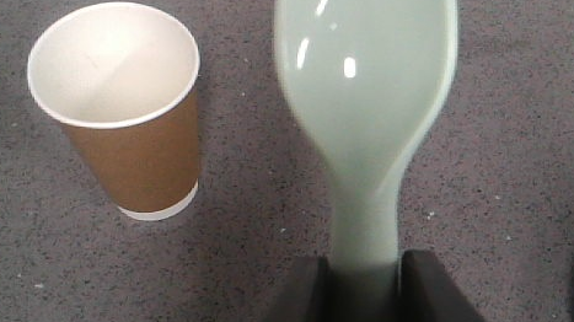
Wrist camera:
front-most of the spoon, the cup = spoon
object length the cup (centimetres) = 13
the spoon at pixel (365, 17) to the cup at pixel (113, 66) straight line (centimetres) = 29
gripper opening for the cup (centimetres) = 8
